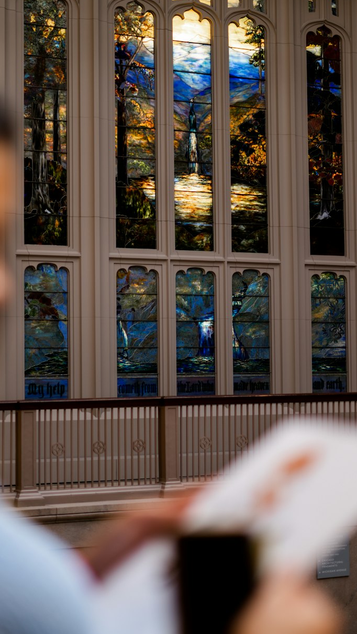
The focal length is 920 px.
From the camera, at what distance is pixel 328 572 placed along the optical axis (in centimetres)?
1113

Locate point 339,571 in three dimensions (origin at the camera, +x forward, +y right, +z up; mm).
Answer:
(11166, 1920, -3034)

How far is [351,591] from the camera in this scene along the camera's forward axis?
37.0ft

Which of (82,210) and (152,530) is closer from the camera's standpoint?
(152,530)

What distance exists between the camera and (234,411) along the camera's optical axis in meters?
10.2

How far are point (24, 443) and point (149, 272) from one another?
4816 mm

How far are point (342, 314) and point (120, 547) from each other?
1414cm

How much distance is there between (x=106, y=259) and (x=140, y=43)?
3.38m

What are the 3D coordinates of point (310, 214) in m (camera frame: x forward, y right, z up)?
(14.80, 2.13, 1.66)

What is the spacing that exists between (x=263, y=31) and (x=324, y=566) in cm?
834

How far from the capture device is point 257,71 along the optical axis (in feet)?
47.8

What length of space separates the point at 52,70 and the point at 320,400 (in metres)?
6.15

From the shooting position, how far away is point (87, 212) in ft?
43.3

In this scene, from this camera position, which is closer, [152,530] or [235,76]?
[152,530]

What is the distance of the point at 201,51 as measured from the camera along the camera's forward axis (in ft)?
46.9

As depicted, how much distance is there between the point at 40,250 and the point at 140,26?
3.82 meters

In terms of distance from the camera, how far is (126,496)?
33.1 feet

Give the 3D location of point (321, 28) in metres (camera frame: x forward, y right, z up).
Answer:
(14.98, 2.35, 4.75)

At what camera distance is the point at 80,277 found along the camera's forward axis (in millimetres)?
13201

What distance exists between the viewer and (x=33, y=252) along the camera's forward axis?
12.9m

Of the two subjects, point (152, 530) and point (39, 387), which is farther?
point (39, 387)
